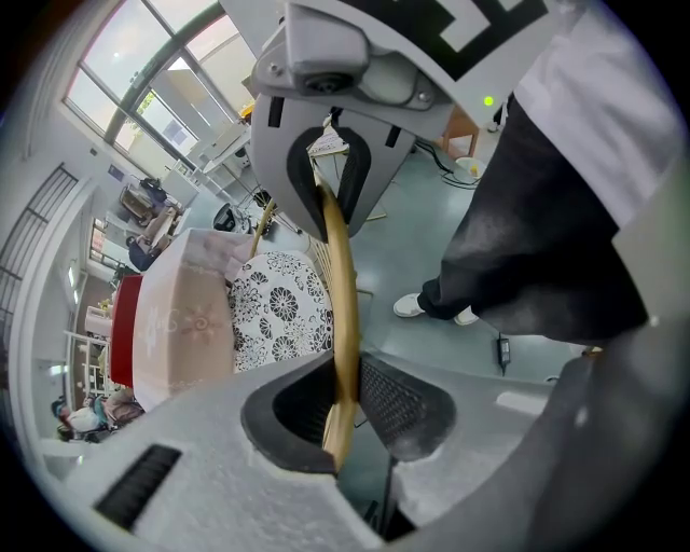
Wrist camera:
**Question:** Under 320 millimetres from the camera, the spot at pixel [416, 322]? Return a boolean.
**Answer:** False

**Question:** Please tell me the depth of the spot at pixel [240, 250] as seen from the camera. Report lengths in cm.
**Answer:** Roughly 55.2 centimetres from the viewpoint.

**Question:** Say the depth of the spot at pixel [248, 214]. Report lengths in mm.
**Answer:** 1453 millimetres or so.

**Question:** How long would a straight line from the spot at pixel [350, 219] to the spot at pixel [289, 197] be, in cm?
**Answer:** They're about 4.9 centimetres apart.

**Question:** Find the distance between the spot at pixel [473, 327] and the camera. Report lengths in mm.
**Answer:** I'd say 623 millimetres.

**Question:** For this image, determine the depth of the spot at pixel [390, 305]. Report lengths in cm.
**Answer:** Close to 77.9 centimetres.

